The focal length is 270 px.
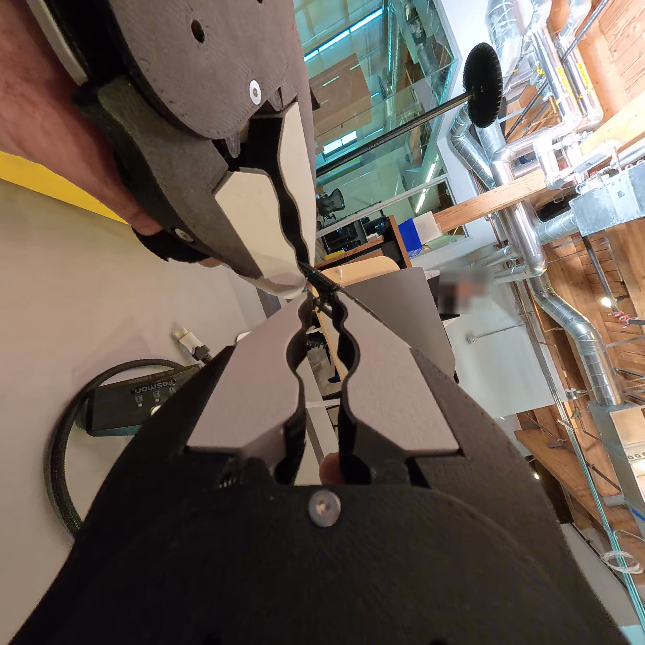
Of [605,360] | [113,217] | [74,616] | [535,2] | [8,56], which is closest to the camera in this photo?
[74,616]

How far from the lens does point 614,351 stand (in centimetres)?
349.3

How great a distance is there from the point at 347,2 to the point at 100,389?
6842 millimetres

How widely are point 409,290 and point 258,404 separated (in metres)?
0.591

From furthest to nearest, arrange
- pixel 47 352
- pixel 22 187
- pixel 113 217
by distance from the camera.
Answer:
pixel 113 217
pixel 22 187
pixel 47 352

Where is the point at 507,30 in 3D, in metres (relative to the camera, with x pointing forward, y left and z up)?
(2.339, -1.596, 2.522)

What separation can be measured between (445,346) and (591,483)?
5.143 metres

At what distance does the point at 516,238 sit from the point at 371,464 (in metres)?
3.620

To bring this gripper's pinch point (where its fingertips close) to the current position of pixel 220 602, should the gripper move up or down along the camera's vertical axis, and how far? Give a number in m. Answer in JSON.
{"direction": "down", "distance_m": 0.055}

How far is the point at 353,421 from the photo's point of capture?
0.070m

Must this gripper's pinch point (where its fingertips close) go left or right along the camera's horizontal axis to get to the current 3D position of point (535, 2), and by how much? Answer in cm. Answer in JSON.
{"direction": "right", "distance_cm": 169.3}

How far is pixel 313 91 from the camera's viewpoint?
332.0 centimetres

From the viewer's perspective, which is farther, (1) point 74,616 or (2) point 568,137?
(2) point 568,137

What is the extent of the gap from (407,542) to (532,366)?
5.462m

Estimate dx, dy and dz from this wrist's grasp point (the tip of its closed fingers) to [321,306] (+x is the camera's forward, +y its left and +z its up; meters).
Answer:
(0.015, 0.001, -0.005)

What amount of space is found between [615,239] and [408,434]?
12.633ft

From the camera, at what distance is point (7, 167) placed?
0.220m

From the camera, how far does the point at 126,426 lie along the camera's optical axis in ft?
0.752

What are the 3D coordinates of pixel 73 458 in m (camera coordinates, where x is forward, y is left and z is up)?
(0.212, 0.195, -0.107)

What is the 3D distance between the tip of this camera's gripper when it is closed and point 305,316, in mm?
37

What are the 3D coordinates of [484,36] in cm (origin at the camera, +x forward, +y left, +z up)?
(257.8, -154.7, 272.8)

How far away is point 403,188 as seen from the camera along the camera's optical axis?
486.4 centimetres

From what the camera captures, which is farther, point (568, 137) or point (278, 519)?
point (568, 137)

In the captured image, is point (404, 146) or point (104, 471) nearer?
point (104, 471)

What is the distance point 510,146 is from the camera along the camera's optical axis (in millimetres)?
2708

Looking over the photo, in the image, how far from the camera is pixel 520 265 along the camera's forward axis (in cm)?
303.0

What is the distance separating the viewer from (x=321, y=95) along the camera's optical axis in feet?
10.927
